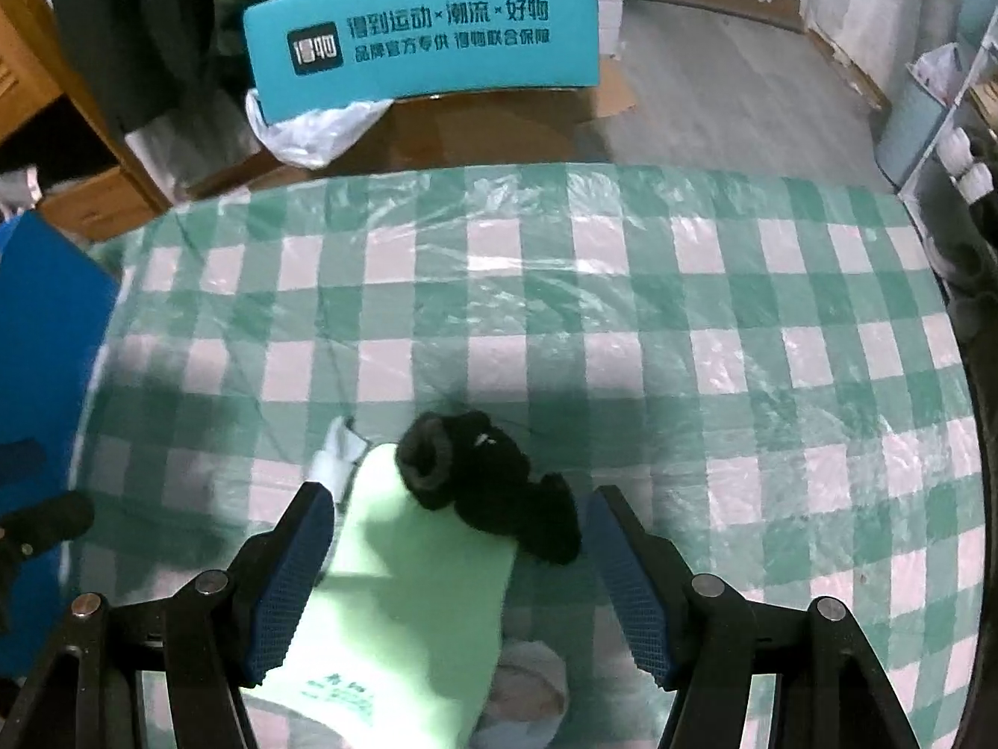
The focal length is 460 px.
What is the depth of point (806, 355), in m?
0.206
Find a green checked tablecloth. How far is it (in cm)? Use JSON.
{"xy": [702, 342], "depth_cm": 22.1}
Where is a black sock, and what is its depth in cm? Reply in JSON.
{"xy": [485, 482], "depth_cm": 18.2}
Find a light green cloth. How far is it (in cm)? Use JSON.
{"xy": [417, 596], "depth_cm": 17.8}
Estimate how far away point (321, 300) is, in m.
0.257
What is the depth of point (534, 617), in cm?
18.9
